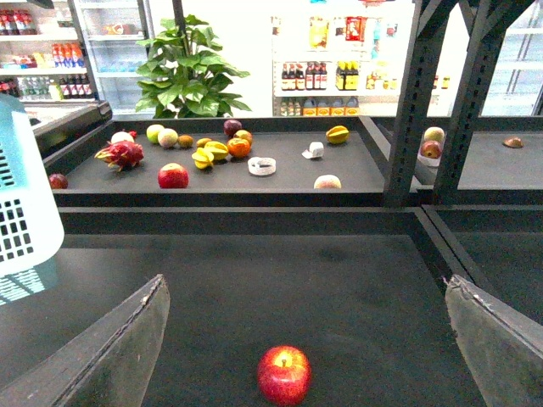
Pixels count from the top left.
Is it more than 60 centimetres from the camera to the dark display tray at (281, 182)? Yes
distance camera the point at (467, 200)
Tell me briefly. It's 89.6 centimetres away.
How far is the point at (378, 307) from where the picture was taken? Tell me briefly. The point at (378, 307) sits about 64.3 centimetres away.
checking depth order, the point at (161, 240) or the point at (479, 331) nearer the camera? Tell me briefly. Looks like the point at (479, 331).
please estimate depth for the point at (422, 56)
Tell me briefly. About 65.6 centimetres from the camera.
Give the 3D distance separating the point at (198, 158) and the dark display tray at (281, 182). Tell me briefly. Best guess: 33.0 centimetres.
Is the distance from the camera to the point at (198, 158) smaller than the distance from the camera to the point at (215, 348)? No
